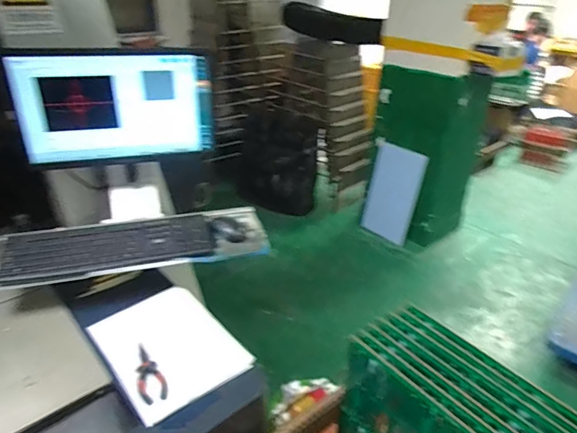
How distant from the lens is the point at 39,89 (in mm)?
961

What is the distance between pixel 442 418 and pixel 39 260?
87.9 cm

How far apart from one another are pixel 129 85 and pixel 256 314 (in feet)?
5.437

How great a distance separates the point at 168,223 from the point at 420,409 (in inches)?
27.39

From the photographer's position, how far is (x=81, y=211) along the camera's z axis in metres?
1.420

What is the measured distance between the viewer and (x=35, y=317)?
0.975 metres

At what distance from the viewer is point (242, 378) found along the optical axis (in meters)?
0.828

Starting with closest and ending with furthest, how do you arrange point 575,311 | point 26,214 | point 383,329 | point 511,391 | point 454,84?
1. point 511,391
2. point 383,329
3. point 26,214
4. point 575,311
5. point 454,84

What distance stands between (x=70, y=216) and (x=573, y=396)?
2152 millimetres

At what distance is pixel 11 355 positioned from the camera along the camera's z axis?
86.9cm

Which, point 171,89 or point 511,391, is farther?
point 171,89

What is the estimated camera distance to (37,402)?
775mm

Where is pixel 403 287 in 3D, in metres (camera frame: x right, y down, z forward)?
(0.652, 0.402, 2.441)

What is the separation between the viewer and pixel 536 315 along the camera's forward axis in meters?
2.270

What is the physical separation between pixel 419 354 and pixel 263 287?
175.5 cm

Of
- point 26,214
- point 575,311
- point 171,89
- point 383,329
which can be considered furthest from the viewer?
point 575,311

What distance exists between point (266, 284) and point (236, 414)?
177.3cm

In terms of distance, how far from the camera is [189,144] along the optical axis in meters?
1.099

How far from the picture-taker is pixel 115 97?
3.334 ft

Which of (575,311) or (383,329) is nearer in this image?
(383,329)

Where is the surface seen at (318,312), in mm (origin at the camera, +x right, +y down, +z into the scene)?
(164, 528, 2381)

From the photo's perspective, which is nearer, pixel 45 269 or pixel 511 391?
pixel 511 391

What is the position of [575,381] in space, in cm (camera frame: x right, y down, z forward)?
(128.9, 74.1, 192.0)
